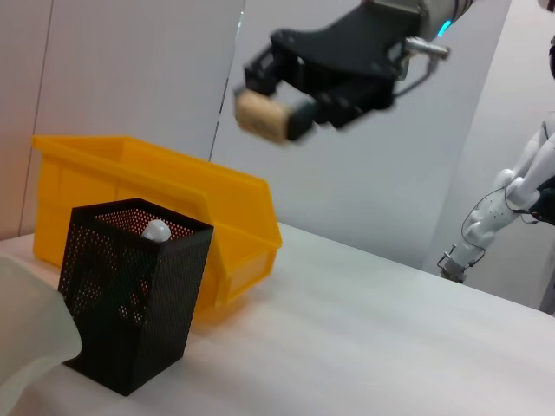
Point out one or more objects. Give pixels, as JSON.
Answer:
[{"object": "tan eraser", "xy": [262, 117]}]

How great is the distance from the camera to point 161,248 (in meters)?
0.329

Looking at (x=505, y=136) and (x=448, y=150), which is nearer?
(x=448, y=150)

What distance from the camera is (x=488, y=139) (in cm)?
231.9

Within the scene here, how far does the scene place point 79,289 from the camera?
0.355 meters

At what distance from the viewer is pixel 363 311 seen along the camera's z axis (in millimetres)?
599

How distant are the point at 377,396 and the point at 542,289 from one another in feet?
6.008

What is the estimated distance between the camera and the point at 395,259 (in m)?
0.872

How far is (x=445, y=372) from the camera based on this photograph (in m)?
0.503

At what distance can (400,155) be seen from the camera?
0.846 meters

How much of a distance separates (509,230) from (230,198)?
6.719ft

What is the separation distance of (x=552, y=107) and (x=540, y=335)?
1867 millimetres

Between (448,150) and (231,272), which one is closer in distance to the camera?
(231,272)

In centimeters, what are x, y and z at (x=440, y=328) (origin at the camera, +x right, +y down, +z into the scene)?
(19.2, 13.5, 60.5)

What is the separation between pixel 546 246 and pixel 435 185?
1.693 metres

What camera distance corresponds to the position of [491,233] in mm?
1868

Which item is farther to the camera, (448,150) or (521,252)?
(521,252)

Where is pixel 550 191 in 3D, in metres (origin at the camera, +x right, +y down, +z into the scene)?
(0.952, -0.065, 1.823)
